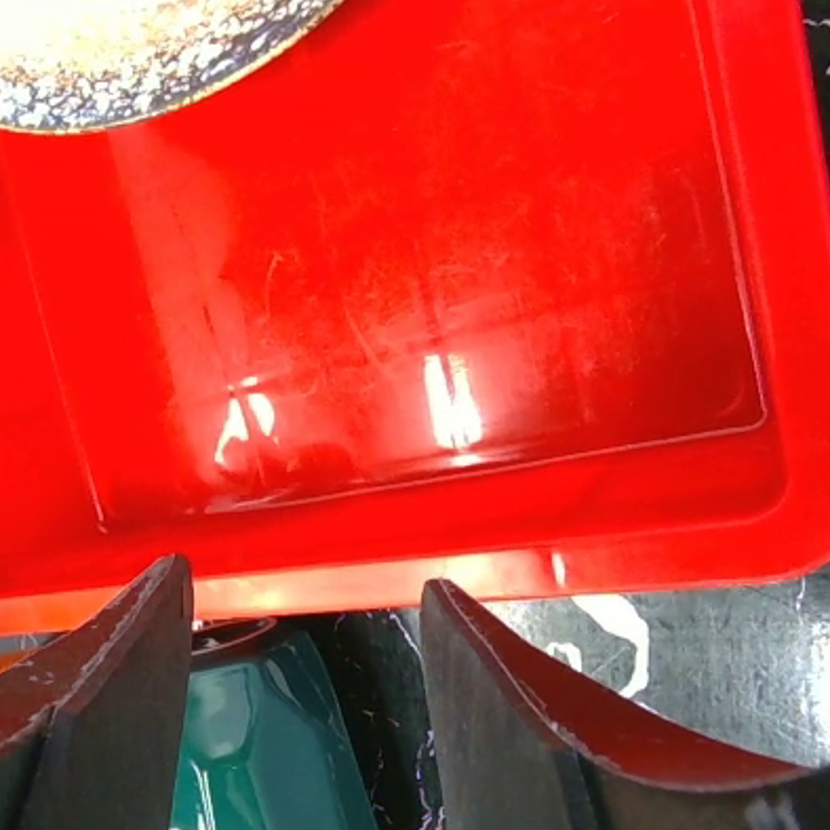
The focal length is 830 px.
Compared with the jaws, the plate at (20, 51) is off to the left.
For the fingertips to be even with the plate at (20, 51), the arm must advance 193 mm.
